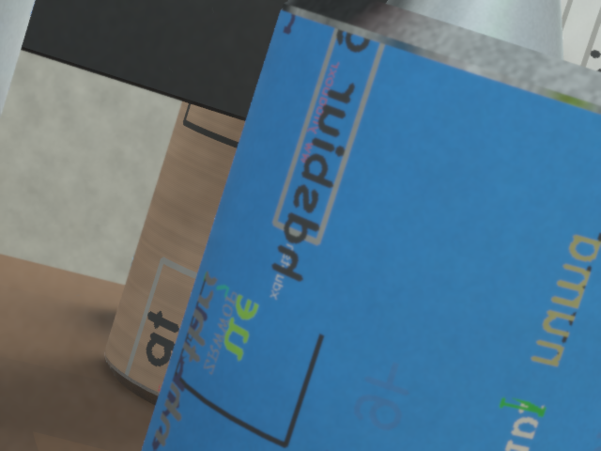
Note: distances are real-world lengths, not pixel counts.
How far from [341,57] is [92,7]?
206mm

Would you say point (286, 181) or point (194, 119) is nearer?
point (286, 181)

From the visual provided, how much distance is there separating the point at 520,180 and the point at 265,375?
42 millimetres

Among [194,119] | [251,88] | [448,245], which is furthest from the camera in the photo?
[194,119]

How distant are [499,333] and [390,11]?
0.142 ft

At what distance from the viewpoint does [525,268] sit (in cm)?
20.2

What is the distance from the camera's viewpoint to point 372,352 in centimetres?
20.4

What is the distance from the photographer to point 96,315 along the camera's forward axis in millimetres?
544

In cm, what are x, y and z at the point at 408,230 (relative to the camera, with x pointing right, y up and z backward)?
(1.4, -0.1, -20.2)

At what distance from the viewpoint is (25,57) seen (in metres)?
3.783

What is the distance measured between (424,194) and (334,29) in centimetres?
2.6

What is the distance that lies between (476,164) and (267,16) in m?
0.212

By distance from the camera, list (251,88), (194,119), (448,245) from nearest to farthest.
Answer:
(448,245) → (251,88) → (194,119)

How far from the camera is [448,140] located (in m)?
0.200

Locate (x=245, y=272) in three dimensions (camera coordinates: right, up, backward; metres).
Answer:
(-0.007, -0.006, -0.215)

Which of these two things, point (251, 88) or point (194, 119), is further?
point (194, 119)

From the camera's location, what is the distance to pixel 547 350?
0.673ft

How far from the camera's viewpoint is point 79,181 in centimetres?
380.0

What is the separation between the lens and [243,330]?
213 millimetres

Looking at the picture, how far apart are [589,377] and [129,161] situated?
3605mm

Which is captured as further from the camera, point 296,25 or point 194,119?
point 194,119

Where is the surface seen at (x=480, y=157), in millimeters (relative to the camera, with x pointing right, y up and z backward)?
(22, 8, -200)

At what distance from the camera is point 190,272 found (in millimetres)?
447
